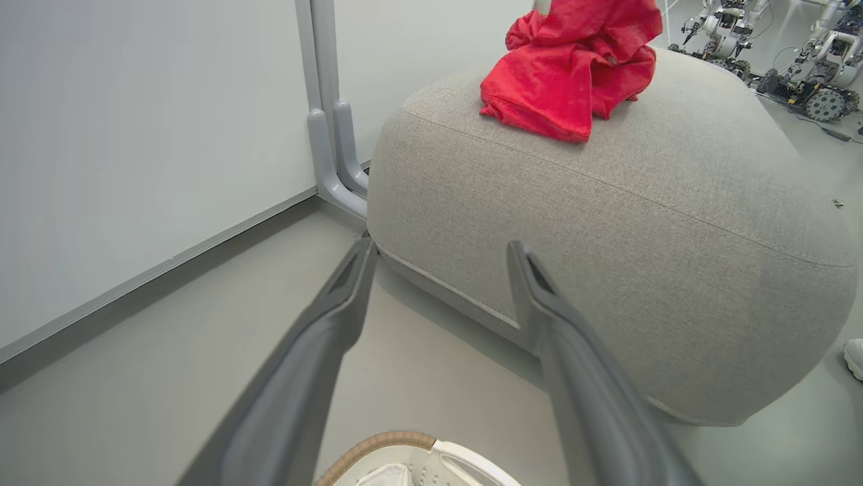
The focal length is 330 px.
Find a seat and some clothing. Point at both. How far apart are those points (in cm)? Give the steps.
Seat: pixel (606, 256), depth ≈ 32.2 cm
Clothing: pixel (570, 74), depth ≈ 35.3 cm
Offset in the image plane ≈ 19.7 cm
Depth offset = 35.3 - 32.2 = 3.1 cm
Straight-line distance = sqrt(offset in the image plane^2 + depth offset^2) = sqrt(19.7^2 + 3.1^2) = 19.9 cm
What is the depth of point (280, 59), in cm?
52.1
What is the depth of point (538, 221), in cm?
34.6
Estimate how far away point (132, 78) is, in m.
0.373
